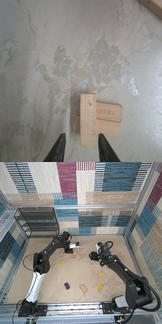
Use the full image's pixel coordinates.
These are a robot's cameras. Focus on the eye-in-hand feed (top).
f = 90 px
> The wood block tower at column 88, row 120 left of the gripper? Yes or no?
no
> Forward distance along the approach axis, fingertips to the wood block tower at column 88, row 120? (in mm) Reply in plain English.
For the fingertips to be even with the wood block tower at column 88, row 120, the arm must advance 37mm.
